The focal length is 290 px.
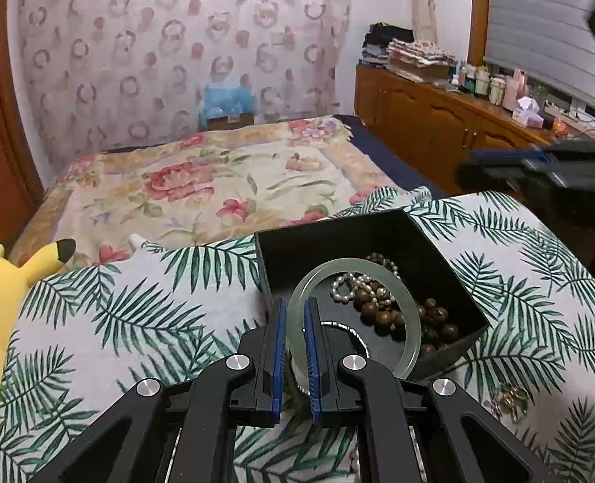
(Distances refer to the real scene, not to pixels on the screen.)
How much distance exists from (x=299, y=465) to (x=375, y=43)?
7.339 ft

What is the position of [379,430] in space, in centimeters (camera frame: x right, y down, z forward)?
(1.8, 4.3, 5.4)

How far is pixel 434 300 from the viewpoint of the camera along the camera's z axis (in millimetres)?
194

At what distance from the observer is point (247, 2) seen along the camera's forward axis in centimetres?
136.9

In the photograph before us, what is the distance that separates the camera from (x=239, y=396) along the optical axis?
6.9cm

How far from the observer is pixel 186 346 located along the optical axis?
201mm

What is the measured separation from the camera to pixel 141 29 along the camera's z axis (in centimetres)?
124.2

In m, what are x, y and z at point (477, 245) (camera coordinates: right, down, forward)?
(0.205, 0.006, 0.286)

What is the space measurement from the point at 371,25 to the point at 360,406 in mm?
2354

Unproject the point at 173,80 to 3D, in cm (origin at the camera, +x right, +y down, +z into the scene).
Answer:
(-80.2, -103.3, 154.4)

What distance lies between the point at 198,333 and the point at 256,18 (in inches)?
77.72

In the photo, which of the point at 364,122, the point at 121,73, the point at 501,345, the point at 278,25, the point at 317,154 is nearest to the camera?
the point at 501,345

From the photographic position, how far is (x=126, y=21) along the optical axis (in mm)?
1163

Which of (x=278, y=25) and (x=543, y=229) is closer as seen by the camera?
(x=543, y=229)

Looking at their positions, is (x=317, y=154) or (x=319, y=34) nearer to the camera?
(x=317, y=154)

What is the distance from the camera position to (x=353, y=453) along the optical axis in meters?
0.145

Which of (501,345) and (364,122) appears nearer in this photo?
(501,345)

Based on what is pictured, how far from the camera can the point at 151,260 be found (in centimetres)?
26.6

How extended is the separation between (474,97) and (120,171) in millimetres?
1837

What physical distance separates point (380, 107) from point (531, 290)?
1.870 metres

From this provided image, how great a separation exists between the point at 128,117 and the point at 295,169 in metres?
1.366

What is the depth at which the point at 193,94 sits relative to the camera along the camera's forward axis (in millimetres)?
1657

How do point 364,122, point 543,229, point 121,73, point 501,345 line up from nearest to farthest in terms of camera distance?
point 501,345, point 543,229, point 121,73, point 364,122
